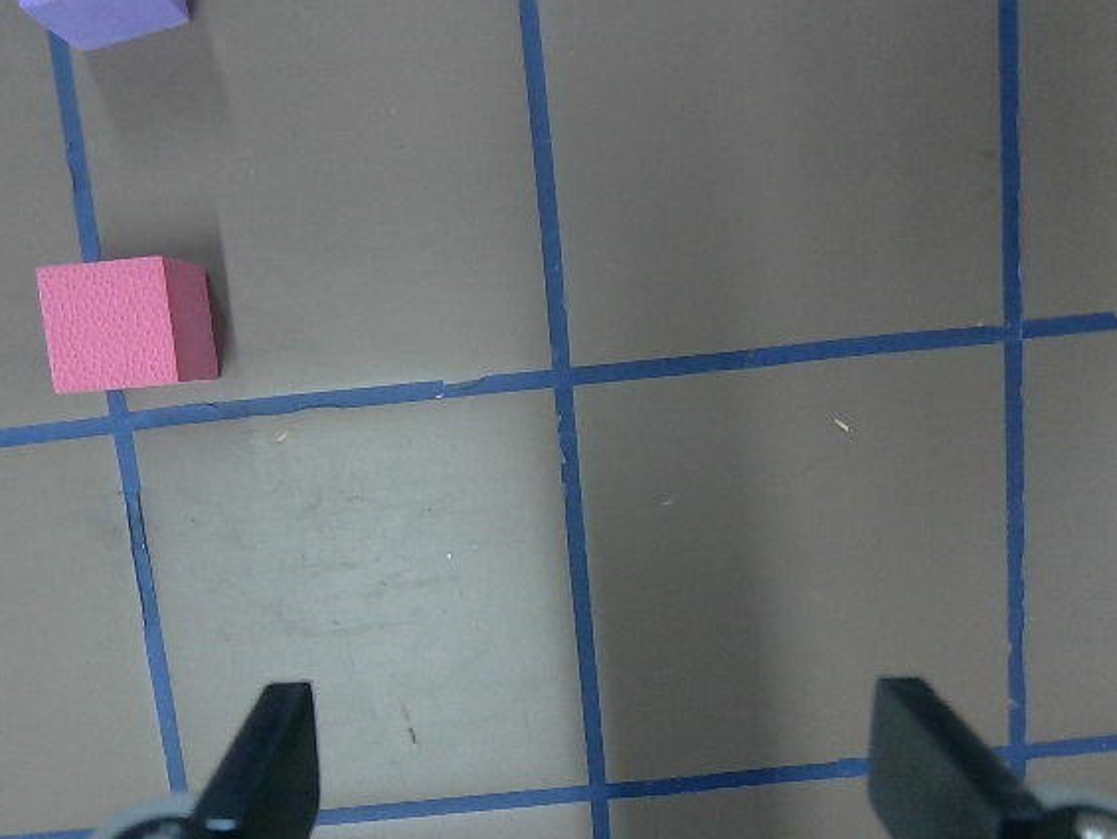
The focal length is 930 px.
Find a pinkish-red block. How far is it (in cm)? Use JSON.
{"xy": [125, 321], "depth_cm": 43.2}
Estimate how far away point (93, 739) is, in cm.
52.9
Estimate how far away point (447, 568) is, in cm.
51.2
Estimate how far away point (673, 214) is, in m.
0.481
